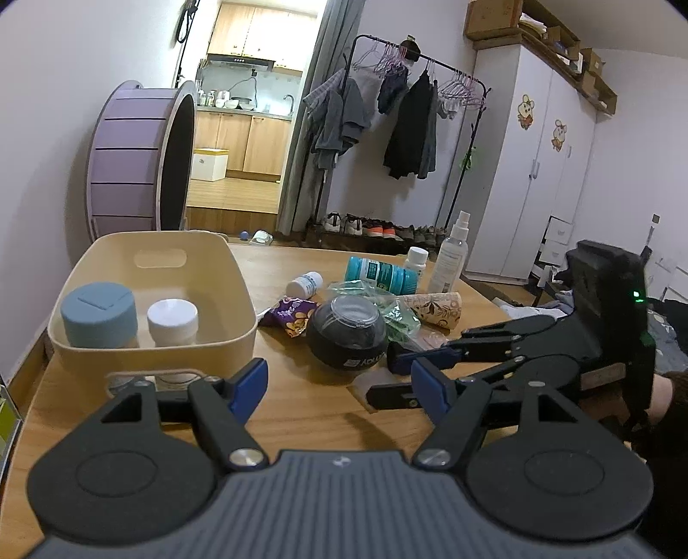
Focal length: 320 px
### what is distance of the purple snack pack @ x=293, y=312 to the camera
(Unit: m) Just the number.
0.319

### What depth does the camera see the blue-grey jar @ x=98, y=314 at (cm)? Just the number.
13.8

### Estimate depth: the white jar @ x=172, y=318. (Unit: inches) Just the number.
6.5

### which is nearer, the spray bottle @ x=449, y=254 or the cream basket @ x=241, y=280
cream basket

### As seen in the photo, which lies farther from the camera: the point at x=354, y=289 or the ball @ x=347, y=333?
point at x=354, y=289

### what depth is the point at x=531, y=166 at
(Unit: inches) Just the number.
76.1

